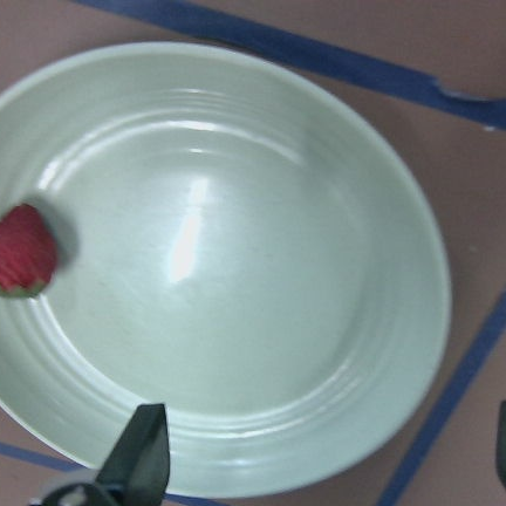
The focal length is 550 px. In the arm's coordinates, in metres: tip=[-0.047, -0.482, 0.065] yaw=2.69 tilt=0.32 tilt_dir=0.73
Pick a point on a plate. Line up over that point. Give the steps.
Plate: at (252, 278)
Where the gripper would land: (344, 299)
Offset right in the picture ≈ -0.036 m
Offset up in the picture ≈ 0.008 m
Picture right, in the arm's axes = (cos(yaw), sin(yaw)) = (cos(2.69), sin(2.69)) = (-0.900, 0.436)
Picture up, in the arm's axes = (-sin(yaw), cos(yaw)) = (-0.436, -0.900)
Move = offset right * picture right + offset up * picture up = -0.036 * (-0.900, 0.436) + 0.008 * (-0.436, -0.900) = (0.029, -0.023) m
Goal = tip + move = (-0.047, -0.482) + (0.029, -0.023) = (-0.018, -0.505) m
Length of the move = sqrt(0.029^2 + (-0.023)^2) = 0.037 m
Lined up before moving (within 0.02 m)? 0.037 >= 0.02, so no
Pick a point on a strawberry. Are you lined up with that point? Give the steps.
Strawberry: at (13, 260)
Where the gripper would land: (344, 299)
Offset right in the picture ≈ -0.118 m
Offset up in the picture ≈ 0.025 m
Picture right, in the arm's axes = (cos(yaw), sin(yaw)) = (cos(2.69), sin(2.69)) = (-0.900, 0.436)
Picture up, in the arm's axes = (-sin(yaw), cos(yaw)) = (-0.436, -0.900)
Move = offset right * picture right + offset up * picture up = -0.118 * (-0.900, 0.436) + 0.025 * (-0.436, -0.900) = (0.095, -0.074) m
Goal = tip + move = (-0.047, -0.482) + (0.095, -0.074) = (0.048, -0.556) m
Length of the move = sqrt(0.095^2 + (-0.074)^2) = 0.120 m
Lined up (within 0.02 m)? 0.120 >= 0.02, so no
